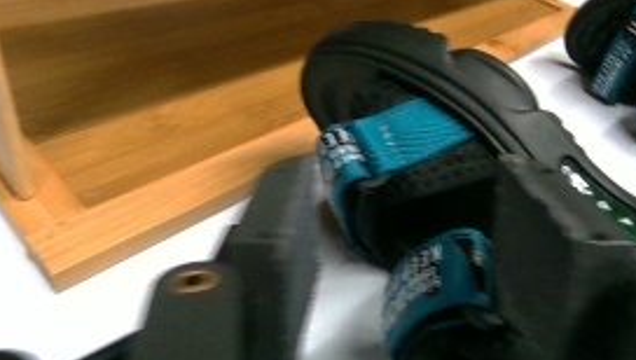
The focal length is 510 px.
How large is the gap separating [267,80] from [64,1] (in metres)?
0.132

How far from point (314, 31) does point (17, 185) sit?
0.664ft

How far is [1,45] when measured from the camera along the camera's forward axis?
258mm

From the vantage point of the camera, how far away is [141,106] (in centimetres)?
23.9

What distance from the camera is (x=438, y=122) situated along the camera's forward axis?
0.479 feet

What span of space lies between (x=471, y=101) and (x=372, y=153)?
0.033m

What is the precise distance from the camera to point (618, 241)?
6.5 centimetres

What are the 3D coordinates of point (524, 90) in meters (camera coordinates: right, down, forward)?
(0.061, -0.026, 0.143)

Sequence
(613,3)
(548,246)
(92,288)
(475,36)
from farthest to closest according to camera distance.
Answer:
(475,36), (613,3), (92,288), (548,246)

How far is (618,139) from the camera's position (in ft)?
0.978

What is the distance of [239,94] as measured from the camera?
10.16 inches

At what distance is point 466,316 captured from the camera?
9.8 centimetres

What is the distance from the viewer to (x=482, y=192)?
0.146m

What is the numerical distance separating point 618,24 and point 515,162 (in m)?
0.296

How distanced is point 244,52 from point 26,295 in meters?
0.171

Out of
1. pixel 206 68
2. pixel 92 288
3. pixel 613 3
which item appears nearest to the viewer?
pixel 92 288

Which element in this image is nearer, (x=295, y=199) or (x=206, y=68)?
(x=295, y=199)

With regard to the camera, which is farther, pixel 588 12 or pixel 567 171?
pixel 588 12

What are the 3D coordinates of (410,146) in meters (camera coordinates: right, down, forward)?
(0.027, -0.010, 0.144)

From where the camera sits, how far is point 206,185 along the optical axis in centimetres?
20.2

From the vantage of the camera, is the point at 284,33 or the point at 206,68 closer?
the point at 206,68

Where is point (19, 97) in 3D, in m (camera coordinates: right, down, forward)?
(-0.129, -0.036, 0.230)
